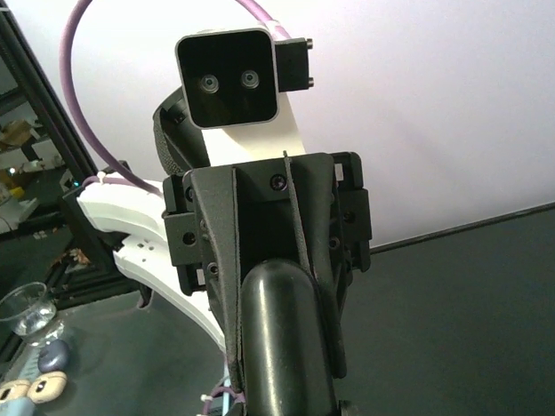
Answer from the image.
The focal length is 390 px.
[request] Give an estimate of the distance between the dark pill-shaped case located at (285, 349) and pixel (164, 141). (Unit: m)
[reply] 0.170 meters.
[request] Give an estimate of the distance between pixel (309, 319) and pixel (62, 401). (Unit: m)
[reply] 0.644 meters.
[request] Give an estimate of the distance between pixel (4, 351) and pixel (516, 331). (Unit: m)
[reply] 0.867 meters.
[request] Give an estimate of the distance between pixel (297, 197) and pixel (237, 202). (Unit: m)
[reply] 0.025 meters.
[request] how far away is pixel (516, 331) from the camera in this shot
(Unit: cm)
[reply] 50.0 centimeters.
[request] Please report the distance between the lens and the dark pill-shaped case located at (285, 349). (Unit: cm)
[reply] 10.4 centimeters.
